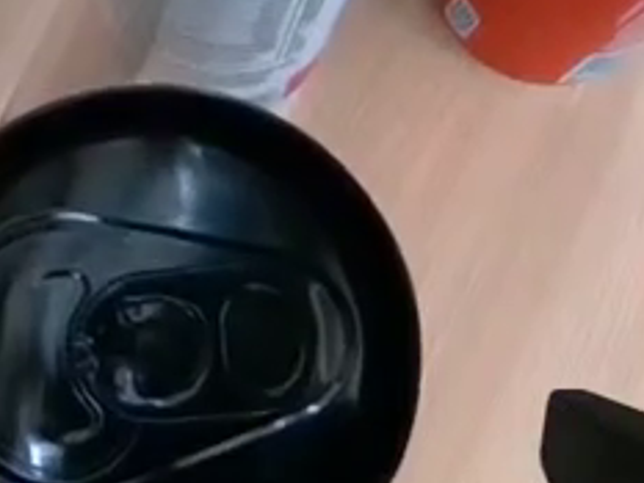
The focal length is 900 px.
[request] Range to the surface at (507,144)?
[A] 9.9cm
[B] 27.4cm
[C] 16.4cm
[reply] [B] 27.4cm
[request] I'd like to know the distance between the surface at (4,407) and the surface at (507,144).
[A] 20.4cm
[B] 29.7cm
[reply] [A] 20.4cm
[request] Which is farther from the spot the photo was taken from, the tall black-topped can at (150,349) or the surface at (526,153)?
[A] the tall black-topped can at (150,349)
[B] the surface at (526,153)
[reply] [B] the surface at (526,153)
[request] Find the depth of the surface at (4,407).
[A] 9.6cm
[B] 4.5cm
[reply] [A] 9.6cm
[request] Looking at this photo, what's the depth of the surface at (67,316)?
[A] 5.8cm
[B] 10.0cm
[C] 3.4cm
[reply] [B] 10.0cm
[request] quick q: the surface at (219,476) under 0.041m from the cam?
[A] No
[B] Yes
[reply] [A] No
